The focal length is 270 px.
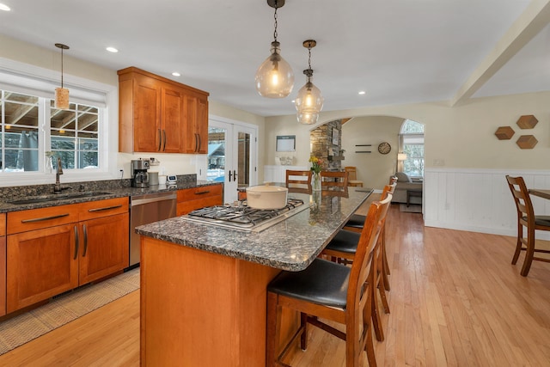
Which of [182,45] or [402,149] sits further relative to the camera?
[402,149]

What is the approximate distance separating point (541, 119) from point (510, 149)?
586 mm

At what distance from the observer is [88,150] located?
3.14 m

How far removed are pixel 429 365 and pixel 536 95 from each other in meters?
4.77

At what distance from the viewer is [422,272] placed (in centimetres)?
293

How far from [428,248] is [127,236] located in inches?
148

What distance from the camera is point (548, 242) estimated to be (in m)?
4.00

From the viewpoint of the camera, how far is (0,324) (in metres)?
1.96

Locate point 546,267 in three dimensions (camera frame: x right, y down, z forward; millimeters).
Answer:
(3071, 954, 3055)

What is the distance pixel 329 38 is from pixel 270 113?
371 centimetres

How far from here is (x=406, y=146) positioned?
9.43 m

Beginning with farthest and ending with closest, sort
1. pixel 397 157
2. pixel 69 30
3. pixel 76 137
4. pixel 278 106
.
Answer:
1. pixel 397 157
2. pixel 278 106
3. pixel 76 137
4. pixel 69 30

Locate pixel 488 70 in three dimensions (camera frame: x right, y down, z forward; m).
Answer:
(2.24, -1.19, 2.83)

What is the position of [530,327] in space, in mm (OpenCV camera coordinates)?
(1867, 1048, 1970)

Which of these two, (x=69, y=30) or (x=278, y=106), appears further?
(x=278, y=106)

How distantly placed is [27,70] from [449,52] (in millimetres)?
4144

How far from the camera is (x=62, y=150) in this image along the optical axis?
291cm

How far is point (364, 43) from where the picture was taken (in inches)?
101

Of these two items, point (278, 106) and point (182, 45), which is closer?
point (182, 45)

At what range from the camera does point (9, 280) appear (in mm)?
1957

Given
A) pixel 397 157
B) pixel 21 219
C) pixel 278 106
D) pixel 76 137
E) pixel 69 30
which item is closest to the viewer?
pixel 21 219

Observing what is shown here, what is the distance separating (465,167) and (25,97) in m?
6.09

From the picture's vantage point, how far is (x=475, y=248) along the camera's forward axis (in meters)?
3.71
